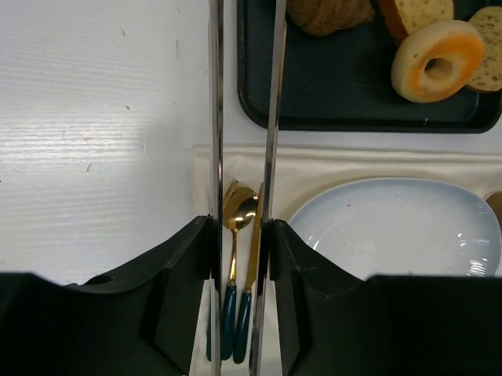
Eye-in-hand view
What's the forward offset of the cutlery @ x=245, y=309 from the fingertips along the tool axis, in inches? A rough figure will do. ~1 in
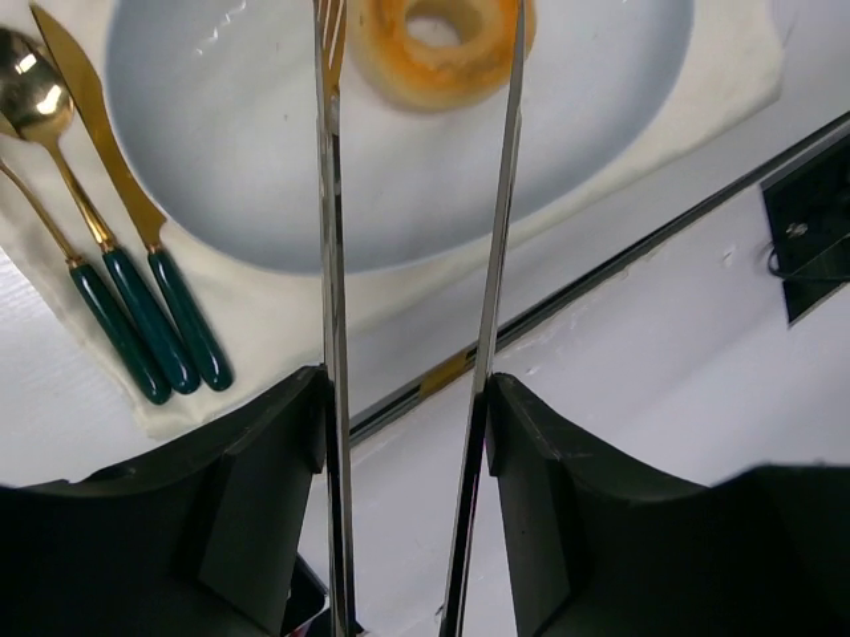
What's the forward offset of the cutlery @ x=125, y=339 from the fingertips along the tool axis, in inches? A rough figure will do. ~3 in
